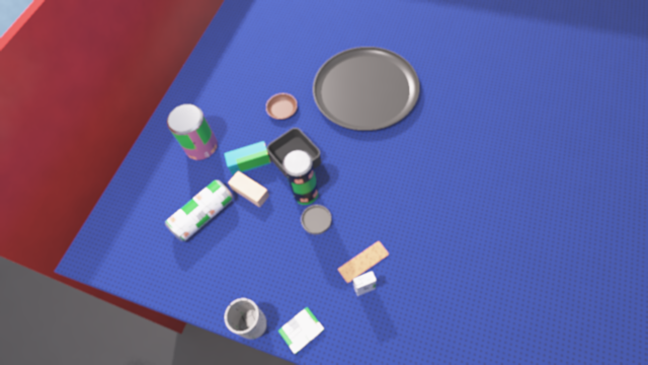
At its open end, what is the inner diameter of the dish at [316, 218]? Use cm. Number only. 5.7
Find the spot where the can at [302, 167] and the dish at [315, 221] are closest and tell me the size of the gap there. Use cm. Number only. 0.9
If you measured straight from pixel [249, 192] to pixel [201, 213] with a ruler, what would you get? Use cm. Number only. 10.2
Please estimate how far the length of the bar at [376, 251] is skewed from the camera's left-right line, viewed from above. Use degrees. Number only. 34
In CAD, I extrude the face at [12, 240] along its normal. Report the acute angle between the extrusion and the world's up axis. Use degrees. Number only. 90
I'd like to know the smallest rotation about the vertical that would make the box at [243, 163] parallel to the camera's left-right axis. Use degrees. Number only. 18
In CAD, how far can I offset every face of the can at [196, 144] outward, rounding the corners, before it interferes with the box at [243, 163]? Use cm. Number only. 4.4
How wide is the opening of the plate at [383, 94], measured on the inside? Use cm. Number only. 23.7
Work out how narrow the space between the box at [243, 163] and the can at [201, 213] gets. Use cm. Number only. 3.5
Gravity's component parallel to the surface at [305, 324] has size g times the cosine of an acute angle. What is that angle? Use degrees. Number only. 90
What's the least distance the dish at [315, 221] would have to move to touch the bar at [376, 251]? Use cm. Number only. 7.7
